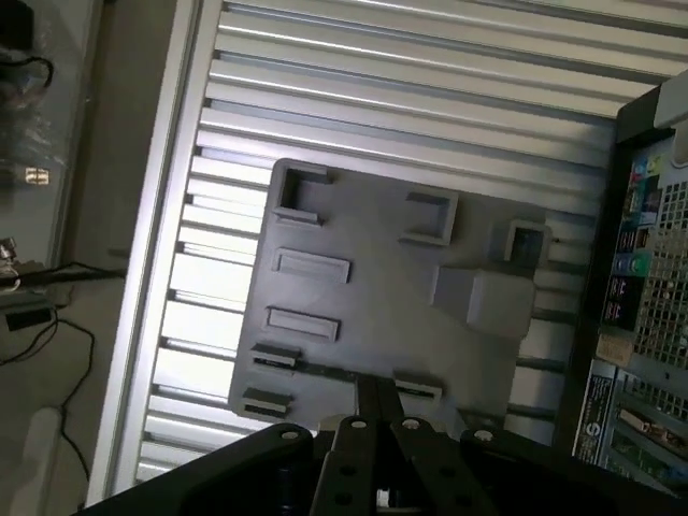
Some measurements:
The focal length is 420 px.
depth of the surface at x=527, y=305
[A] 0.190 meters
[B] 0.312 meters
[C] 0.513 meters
A
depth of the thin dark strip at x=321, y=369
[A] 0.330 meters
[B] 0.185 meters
A
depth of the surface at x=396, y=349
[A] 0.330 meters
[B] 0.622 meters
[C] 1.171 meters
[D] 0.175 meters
A
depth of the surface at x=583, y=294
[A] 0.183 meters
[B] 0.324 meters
B
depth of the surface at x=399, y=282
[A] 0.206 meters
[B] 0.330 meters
B
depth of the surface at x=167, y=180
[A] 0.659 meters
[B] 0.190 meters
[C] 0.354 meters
C
